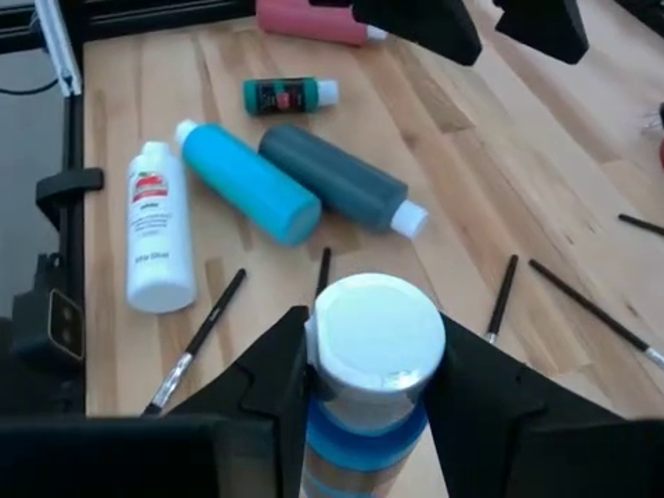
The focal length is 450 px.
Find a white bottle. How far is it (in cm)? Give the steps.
Position in the image: (161, 291)
Edges: (127, 228), (190, 228)
Apparent size = 190 - 127 = 63 px
True size ~ 4.7 cm
Depth = focal length * true size / apparent size = 450 * 4.7 / 63 = 33.6 cm
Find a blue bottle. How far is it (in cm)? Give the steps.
Position in the image: (249, 181)
Edges: (228, 200), (260, 157)
Apparent size = sqrt((260 - 228)**2 + (200 - 157)**2) = 54 px
True size ~ 4.7 cm
Depth = focal length * true size / apparent size = 450 * 4.7 / 54 = 39.2 cm
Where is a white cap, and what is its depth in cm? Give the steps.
Position in the image: (410, 219)
Edges: (401, 234), (417, 205)
Apparent size = sqrt((417 - 401)**2 + (234 - 205)**2) = 33 px
True size ~ 2.7 cm
Depth = focal length * true size / apparent size = 450 * 2.7 / 33 = 36.8 cm
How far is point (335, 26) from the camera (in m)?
0.545
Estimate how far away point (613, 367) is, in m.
0.333
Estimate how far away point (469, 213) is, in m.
0.415
